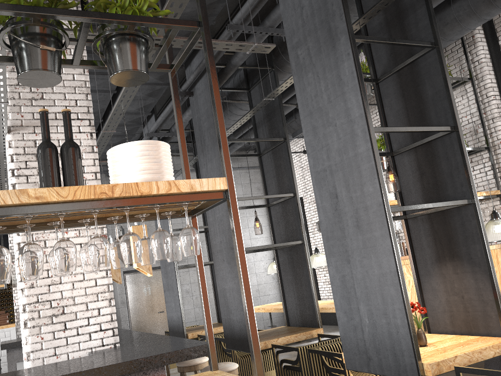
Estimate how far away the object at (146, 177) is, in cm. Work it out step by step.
Endpoints: (109, 177), (174, 177)
True span ≈ 34.2 cm
Span in the image = 174 - 109 = 65 px
Focal length ≈ 490 px
Depth = focal length × true span / span in the image = 490 × 34.2 / 65 = 257.8 cm
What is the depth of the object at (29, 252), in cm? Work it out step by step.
Endpoints: (27, 224), (27, 280)
True span ≈ 27.6 cm
Span in the image = 280 - 224 = 56 px
Depth = focal length × true span / span in the image = 490 × 27.6 / 56 = 241.5 cm
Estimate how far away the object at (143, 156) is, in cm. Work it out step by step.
Endpoints: (106, 156), (170, 153)
True span ≈ 34.0 cm
Span in the image = √((170 - 106)² + (156 - 153)²) = 64 px
Depth = focal length × true span / span in the image = 490 × 34.0 / 64 = 260.3 cm
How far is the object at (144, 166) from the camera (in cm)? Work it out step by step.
Endpoints: (108, 164), (172, 164)
True span ≈ 34.1 cm
Span in the image = 172 - 108 = 64 px
Depth = focal length × true span / span in the image = 490 × 34.1 / 64 = 261.1 cm
